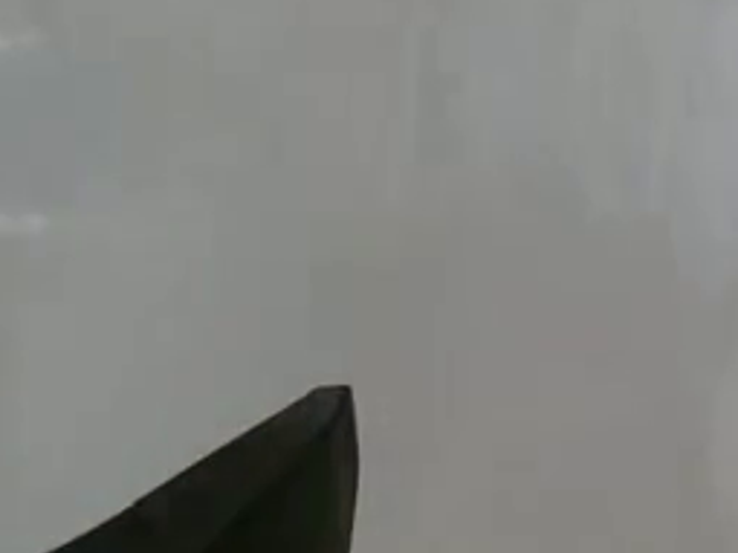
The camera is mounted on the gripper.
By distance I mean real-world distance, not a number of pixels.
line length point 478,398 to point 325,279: 7 centimetres.
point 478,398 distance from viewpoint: 32 centimetres.
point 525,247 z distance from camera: 32 centimetres.
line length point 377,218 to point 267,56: 7 centimetres.
